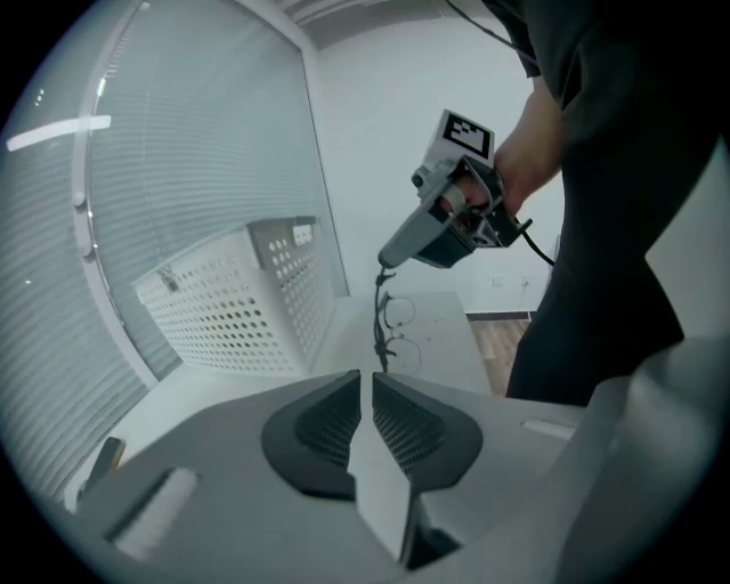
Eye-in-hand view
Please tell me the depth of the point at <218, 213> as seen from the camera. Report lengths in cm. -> About 40.9 cm.
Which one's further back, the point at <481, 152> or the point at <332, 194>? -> The point at <332, 194>.
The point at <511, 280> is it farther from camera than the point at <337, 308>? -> Yep.
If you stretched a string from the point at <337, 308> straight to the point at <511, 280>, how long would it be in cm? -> About 147.1 cm.
